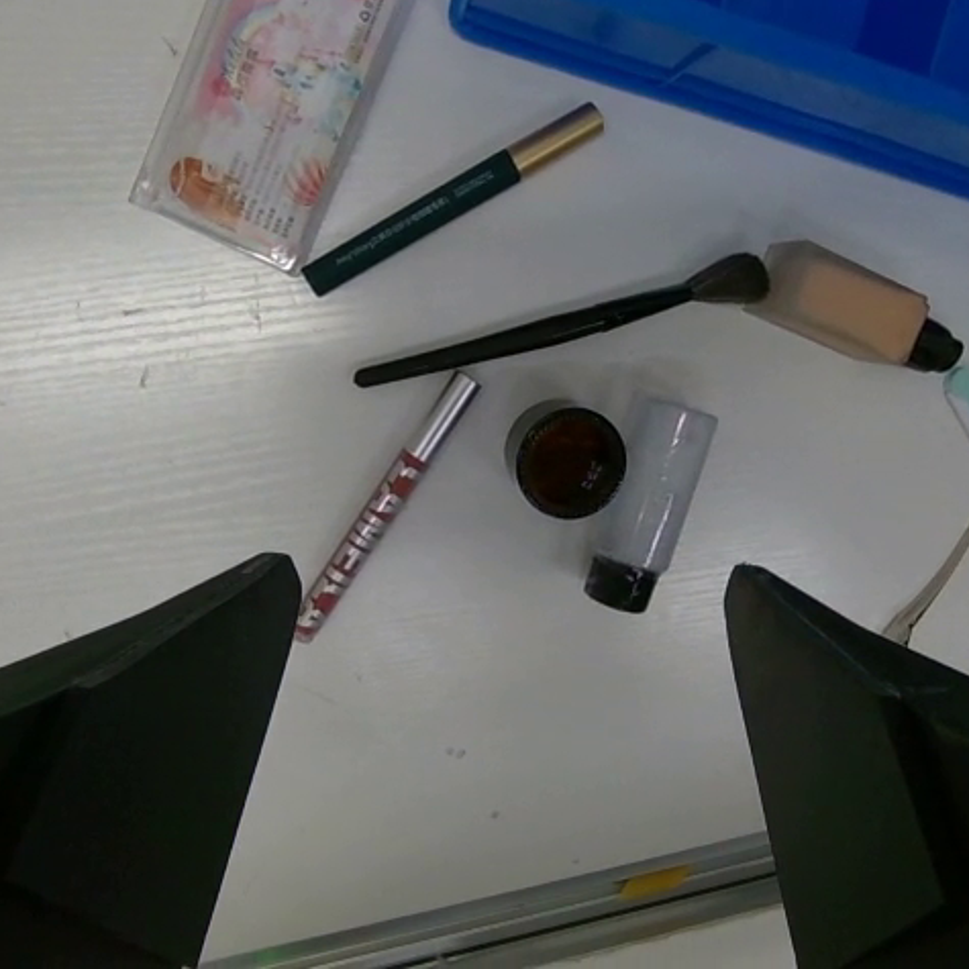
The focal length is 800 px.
The dark pencil near (447, 200) and the red-patterned stick near (378, 511) are 12.6 cm apart.
The distance between the lens and the black brush near (559, 327) is 32.9 cm.
Checking the pinkish packet near (270, 117) against the grey cylinder near (647, 500), the one with less depth is the pinkish packet.
The width of the brown round pot near (564, 455) is 5.1 cm.
